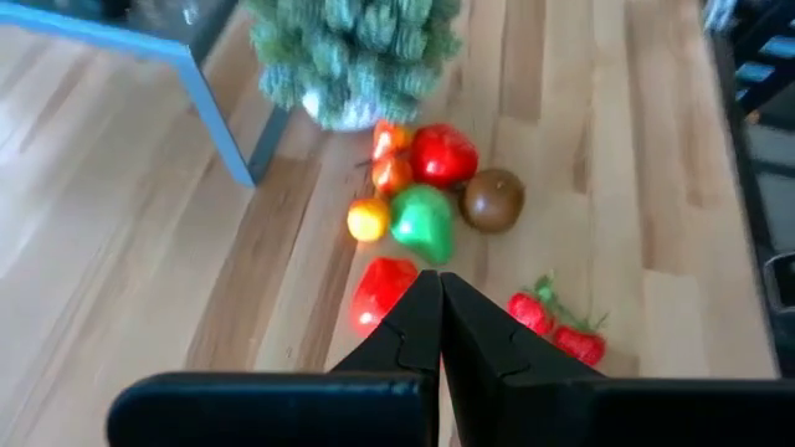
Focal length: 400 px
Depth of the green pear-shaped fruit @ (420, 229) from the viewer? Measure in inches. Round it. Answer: 11 in or so.
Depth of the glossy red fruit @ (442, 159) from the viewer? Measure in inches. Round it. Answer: 12 in or so.
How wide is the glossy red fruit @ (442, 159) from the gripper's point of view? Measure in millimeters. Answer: Just about 53 mm.
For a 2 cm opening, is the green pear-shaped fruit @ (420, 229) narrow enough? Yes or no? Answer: no
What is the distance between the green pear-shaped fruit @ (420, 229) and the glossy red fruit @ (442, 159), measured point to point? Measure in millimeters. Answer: approx 61 mm
